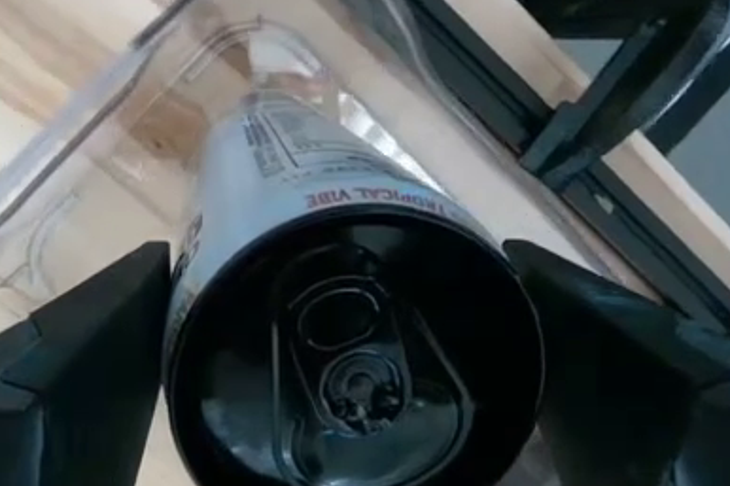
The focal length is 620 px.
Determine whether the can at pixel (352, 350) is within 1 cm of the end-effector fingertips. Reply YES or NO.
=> NO
